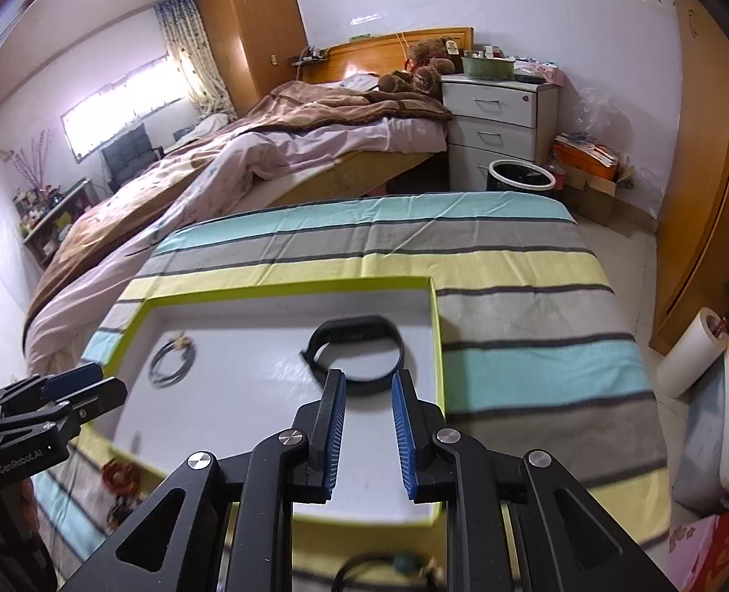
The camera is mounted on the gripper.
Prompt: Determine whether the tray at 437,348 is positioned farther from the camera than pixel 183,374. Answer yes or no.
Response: No

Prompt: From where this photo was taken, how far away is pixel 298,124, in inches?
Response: The camera is 34.5 inches from pixel 298,124.

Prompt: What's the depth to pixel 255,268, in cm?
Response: Roughly 29.9 centimetres.

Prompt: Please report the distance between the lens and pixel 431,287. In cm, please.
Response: Around 19.0 centimetres.

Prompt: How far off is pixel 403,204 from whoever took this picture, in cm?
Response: Roughly 32.7 centimetres.

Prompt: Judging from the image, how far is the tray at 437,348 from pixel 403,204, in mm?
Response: approx 212 millimetres

